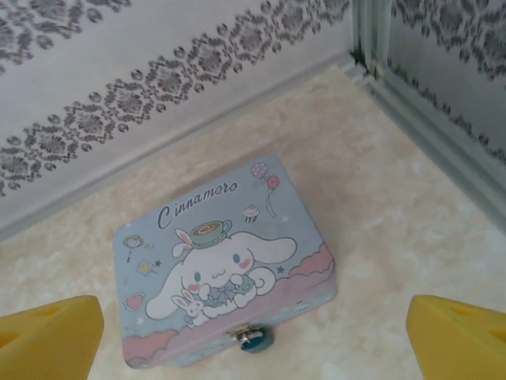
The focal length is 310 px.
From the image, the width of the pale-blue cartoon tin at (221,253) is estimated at 17.3 cm.
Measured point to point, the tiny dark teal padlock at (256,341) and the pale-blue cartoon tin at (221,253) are 8.0 cm apart.
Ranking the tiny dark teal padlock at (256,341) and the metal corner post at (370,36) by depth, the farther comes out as the metal corner post.
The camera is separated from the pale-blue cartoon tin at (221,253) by 25.2 cm.
